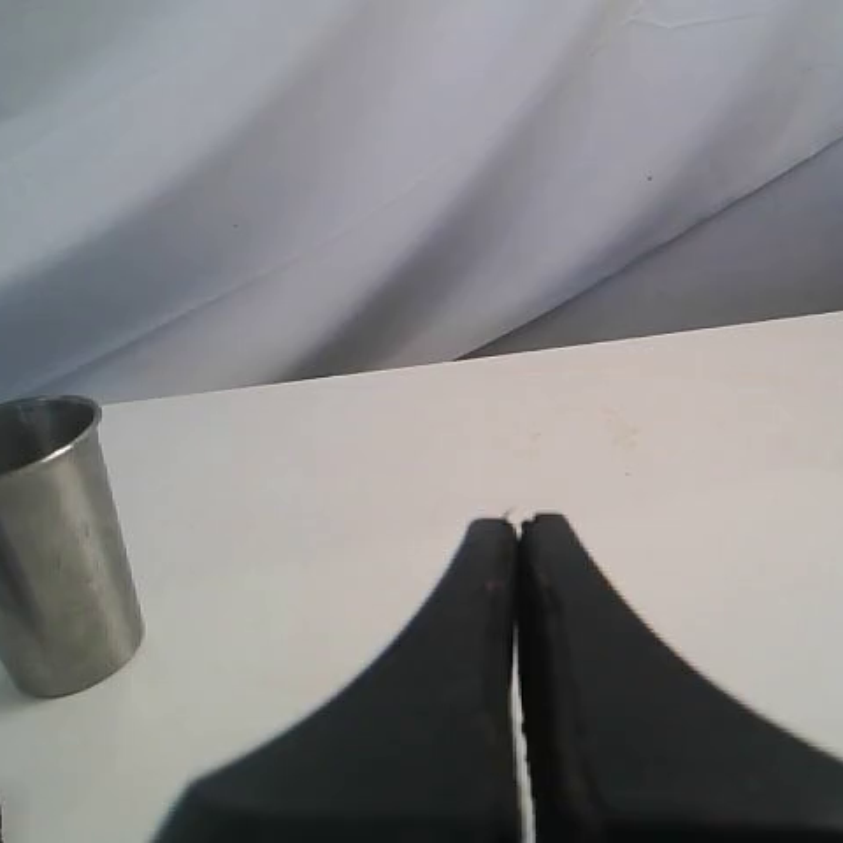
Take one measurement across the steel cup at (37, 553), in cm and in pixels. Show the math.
Actual span: about 13.7 cm
Edges: (7, 403), (66, 694)
Span in the image = sqrt((66 - 7)^2 + (694 - 403)^2) = 297 px
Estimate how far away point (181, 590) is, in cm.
46.7
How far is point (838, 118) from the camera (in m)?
0.817
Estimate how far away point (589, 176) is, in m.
0.806
